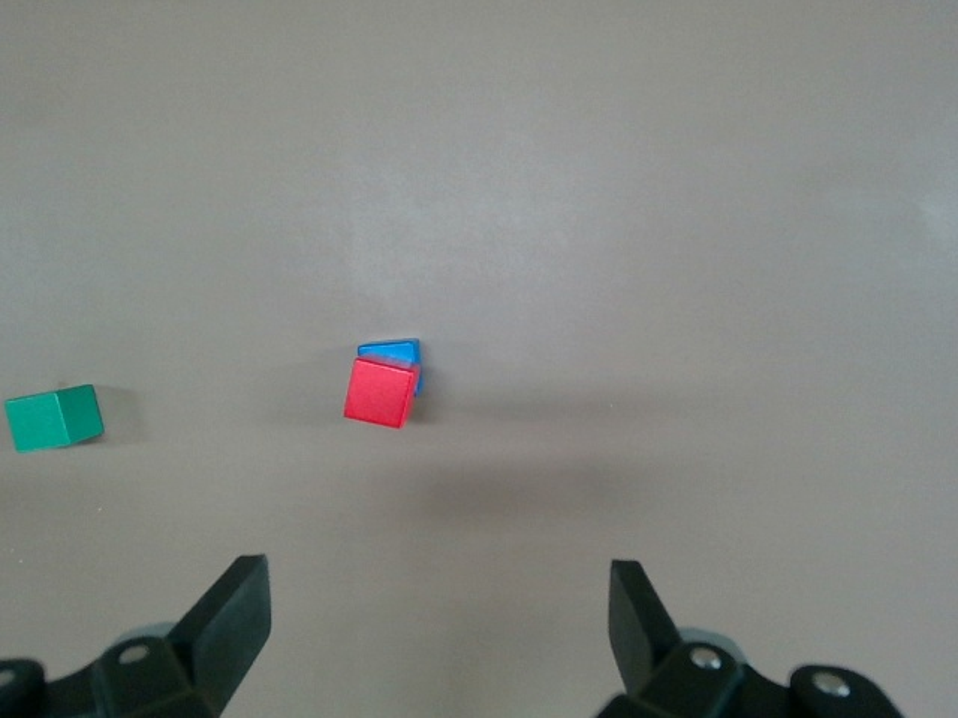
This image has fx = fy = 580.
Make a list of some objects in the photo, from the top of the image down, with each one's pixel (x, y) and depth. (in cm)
1. blue cube: [404, 350]; 51.5 cm
2. red cube: [380, 391]; 46.3 cm
3. green cube: [62, 418]; 51.8 cm

